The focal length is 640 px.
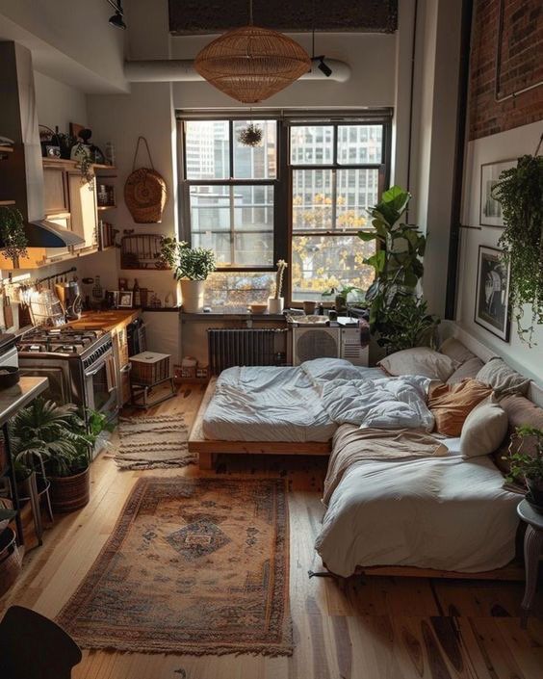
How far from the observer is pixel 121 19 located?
18.0ft

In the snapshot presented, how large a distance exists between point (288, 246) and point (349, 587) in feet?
13.6

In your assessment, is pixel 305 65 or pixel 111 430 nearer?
pixel 305 65

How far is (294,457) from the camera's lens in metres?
5.22

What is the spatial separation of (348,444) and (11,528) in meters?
2.15

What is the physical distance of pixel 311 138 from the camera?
6707 mm

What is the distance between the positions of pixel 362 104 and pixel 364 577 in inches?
186

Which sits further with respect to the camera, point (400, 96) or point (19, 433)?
point (400, 96)

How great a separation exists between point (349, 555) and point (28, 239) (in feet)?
9.70

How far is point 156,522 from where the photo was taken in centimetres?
421

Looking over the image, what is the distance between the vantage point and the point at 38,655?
197cm

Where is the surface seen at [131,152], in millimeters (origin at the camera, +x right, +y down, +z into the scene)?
(-1453, -1937, 6598)

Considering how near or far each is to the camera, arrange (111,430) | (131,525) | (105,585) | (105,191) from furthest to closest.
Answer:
(105,191), (111,430), (131,525), (105,585)

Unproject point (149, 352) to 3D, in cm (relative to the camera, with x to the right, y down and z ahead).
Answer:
(-130, 13, 678)

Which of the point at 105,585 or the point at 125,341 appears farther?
the point at 125,341

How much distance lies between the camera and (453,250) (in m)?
5.93

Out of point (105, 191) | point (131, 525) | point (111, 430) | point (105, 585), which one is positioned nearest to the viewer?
point (105, 585)

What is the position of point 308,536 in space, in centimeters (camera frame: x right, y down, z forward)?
(24, 126, 405)

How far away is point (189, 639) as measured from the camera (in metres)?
3.12

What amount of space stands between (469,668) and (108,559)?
2080mm

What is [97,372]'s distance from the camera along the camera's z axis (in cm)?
514

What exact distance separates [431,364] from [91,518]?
2.93m

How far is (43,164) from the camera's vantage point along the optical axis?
4883 millimetres
